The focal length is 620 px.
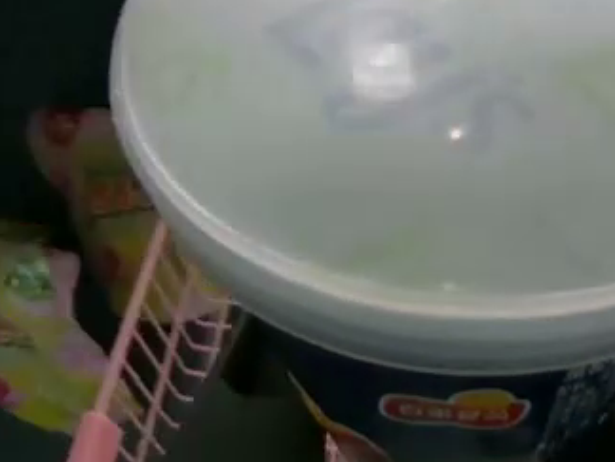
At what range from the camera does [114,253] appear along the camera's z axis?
58.8 centimetres

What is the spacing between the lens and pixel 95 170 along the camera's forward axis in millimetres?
566

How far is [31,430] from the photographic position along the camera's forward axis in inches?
23.35

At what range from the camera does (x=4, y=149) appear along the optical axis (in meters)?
0.650

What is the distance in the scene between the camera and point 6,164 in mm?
667

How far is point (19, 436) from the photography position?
23.30 inches

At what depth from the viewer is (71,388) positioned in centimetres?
52.5

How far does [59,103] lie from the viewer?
0.583m
